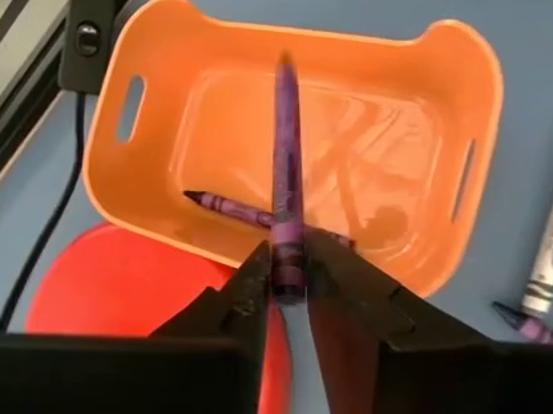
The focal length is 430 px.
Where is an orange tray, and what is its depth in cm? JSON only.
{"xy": [399, 96], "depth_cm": 20.3}
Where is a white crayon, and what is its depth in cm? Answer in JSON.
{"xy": [541, 288], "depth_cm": 17.1}
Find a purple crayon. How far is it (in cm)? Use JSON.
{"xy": [529, 327], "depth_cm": 17.0}
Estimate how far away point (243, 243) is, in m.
0.20
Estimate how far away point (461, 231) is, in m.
0.14
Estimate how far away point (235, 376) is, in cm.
4.0
